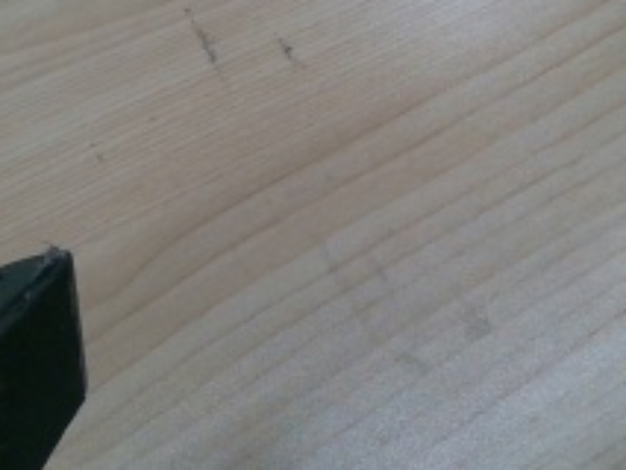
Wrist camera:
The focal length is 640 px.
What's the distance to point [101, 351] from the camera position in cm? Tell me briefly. Estimated at 15.4 centimetres.
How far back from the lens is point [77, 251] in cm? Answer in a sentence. It's roughly 17.0 centimetres from the lens.
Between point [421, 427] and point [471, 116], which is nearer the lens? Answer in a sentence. That would be point [421, 427].
